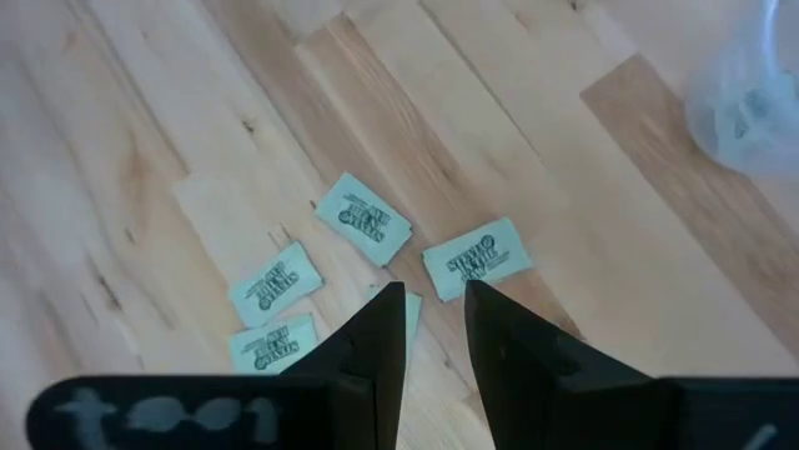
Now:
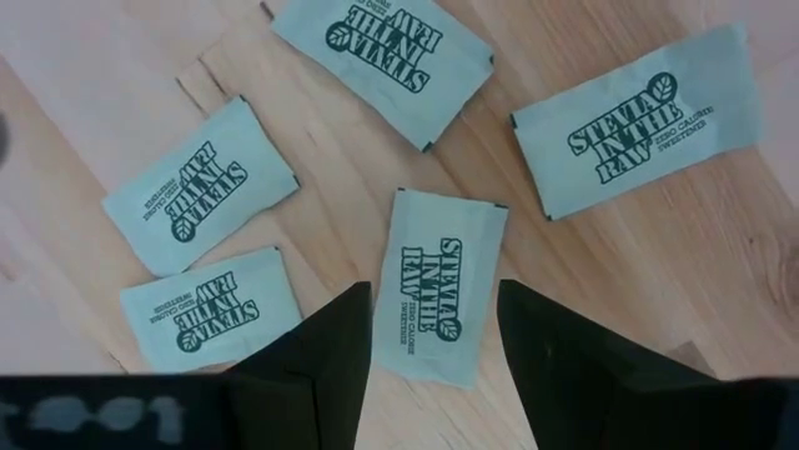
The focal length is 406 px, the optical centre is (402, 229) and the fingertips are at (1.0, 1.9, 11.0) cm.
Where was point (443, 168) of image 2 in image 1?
[391, 275]
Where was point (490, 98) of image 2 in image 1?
[411, 244]
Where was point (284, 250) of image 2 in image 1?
[313, 315]
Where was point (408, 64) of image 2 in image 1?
[375, 229]
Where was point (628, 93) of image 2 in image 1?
[472, 243]
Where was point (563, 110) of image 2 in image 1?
[444, 251]
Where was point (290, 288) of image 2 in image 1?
[315, 334]
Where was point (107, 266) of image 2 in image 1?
[223, 322]
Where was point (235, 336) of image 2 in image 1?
[286, 360]
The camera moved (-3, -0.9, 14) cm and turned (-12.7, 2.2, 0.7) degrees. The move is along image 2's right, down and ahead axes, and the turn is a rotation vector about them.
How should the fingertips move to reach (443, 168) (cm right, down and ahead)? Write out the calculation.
In image 1: (391, 275)
Lens distortion: small
Corrected for the turn = (391, 275) rotated by (12.7, -2.2, -0.7) degrees = (375, 185)
Disparity in x = 375 − 443 = -68 px
Pixels from centre = 375 − 402 = -27 px
Depth = (focal length × move right − pixels from centre × move ahead) ÷ disparity = (406 × (-3) − (-27) × 14) ÷ (-68) = (-1218 − (-378)) ÷ (-68) = -840 ÷ (-68) = 12.4 cm
Right of the camera = (x − centre x) × depth ÷ focal length = (443 − 402) × 12.4 ÷ 406 = 1.3 cm
Down from the camera = (y − centre y) × depth ÷ focal length = (168 − 229) × 12.4 ÷ 406 = -1.9 cm
Offset = (right, down, depth) − fingertips = (1.3, -1.9, 12.4) − (1.0, 1.9, 11.0) = (0.3, -3.8, 1.4) cm
If I closed now, would that point be between the fingertips? no
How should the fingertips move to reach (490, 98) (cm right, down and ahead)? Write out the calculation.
In image 1: (411, 244)
Lens distortion: small
Corrected for the turn = (411, 244) rotated by (12.7, -2.2, -0.7) degrees = (395, 153)
Disparity in x = 395 − 490 = -95 px
Pixels from centre = 395 − 402 = -7 px
Depth = (focal length × move right − pixels from centre × move ahead) ÷ disparity = (406 × (-3) − (-7) × 14) ÷ (-95) = (-1218 − (-98)) ÷ (-95) = -1120 ÷ (-95) = 11.8 cm
Right of the camera = (x − centre x) × depth ÷ focal length = (490 − 402) × 11.8 ÷ 406 = 2.6 cm
Down from the camera = (y − centre y) × depth ÷ focal length = (98 − 229) × 11.8 ÷ 406 = -3.8 cm
Offset = (right, down, depth) − fingertips = (2.6, -3.8, 11.8) − (1.0, 1.9, 11.0) = (1.6, -5.7, 0.8) cm
If I closed now, would that point be between the fingertips? no
